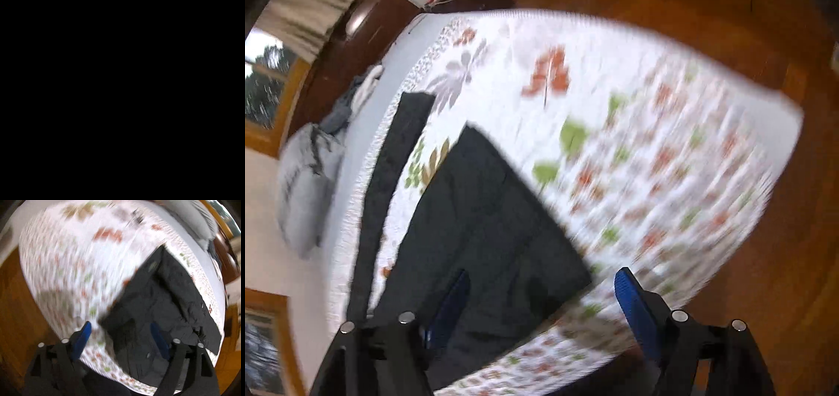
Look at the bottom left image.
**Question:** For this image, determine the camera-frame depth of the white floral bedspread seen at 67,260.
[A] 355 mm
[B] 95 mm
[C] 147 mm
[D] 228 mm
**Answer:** [C] 147 mm

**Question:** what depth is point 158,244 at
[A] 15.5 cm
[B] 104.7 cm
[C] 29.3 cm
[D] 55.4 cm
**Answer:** [C] 29.3 cm

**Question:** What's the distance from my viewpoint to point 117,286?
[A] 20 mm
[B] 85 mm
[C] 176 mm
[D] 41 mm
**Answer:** [C] 176 mm

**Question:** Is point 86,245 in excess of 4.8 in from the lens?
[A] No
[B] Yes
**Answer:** [B] Yes

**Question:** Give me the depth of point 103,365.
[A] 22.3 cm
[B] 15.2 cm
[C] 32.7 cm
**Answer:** [B] 15.2 cm

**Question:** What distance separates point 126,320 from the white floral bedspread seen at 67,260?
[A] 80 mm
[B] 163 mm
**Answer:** [B] 163 mm

